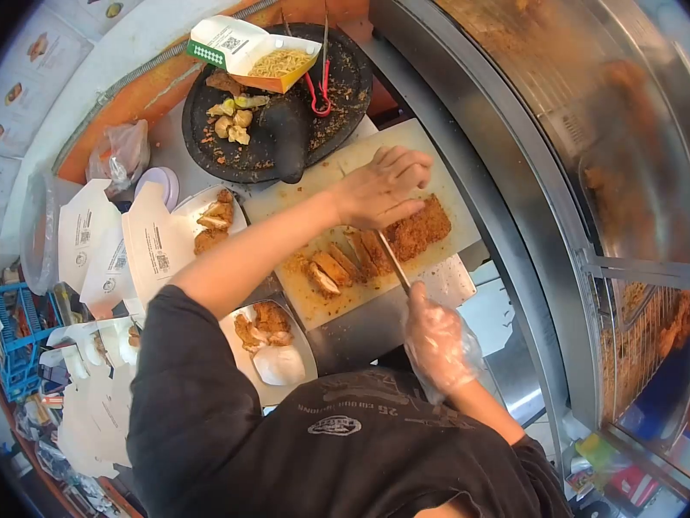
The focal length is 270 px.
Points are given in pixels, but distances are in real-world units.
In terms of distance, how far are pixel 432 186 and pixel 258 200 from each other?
11.85 inches

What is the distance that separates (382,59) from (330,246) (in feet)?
1.316

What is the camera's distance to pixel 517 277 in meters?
0.441

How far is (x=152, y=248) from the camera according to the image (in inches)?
13.10

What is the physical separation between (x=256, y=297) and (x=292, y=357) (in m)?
0.123

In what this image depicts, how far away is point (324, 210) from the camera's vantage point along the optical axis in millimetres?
304

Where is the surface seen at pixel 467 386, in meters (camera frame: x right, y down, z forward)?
(0.150, 0.159, 0.277)

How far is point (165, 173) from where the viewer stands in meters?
0.426

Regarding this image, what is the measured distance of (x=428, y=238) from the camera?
40.8 centimetres

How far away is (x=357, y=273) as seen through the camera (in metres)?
0.425

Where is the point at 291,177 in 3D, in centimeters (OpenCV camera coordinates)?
(-7.6, -11.4, 35.6)

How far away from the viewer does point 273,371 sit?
41.8cm

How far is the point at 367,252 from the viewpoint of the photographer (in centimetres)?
42.2

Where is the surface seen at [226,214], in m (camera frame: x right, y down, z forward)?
(-0.207, -0.078, 0.428)

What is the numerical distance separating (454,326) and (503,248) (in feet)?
0.780

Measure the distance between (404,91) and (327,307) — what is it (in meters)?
0.433

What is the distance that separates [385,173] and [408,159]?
32mm

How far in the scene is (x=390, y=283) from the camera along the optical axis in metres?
0.433
